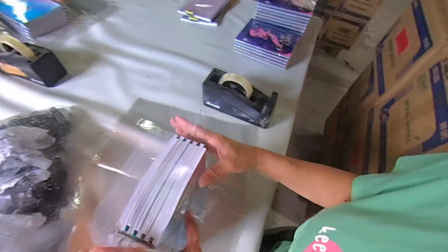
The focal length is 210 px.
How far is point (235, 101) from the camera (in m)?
0.550
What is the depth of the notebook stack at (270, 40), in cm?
77.5
